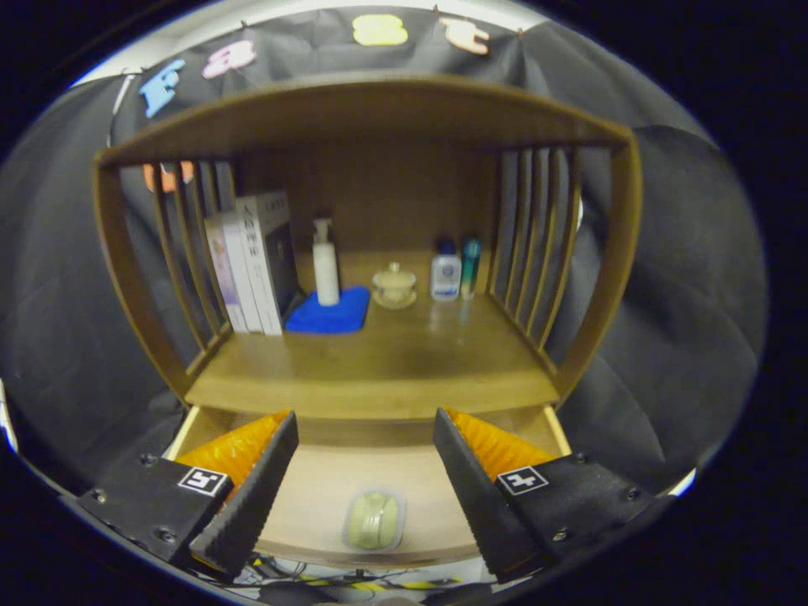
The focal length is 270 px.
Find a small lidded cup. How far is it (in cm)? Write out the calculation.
Pixel: (395, 286)
Opposite edges: (372, 286), (415, 286)
Apparent span = 415 - 372 = 43 px
Actual span ≈ 7.9 cm
Depth = focal length * actual span / apparent span = 270 * 7.9 / 43 = 49.6 cm
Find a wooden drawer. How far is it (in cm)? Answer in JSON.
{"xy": [329, 484], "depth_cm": 29.6}
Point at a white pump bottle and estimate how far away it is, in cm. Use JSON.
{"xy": [326, 265], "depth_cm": 49.6}
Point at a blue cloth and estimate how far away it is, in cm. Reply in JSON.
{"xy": [329, 313], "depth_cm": 46.8}
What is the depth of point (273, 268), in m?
0.425
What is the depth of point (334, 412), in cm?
29.4
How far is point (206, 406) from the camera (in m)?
0.296
